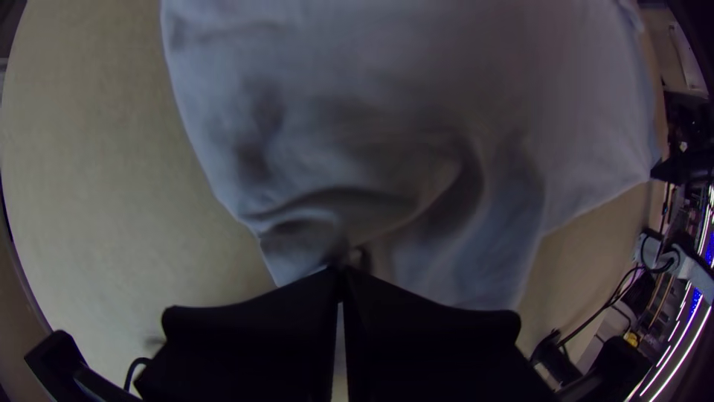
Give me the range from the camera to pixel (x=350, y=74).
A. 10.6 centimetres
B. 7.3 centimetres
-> A
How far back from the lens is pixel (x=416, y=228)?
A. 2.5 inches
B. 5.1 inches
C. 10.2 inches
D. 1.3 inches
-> B
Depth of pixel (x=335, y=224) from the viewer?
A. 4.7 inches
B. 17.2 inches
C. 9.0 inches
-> A
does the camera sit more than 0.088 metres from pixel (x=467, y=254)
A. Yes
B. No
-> A
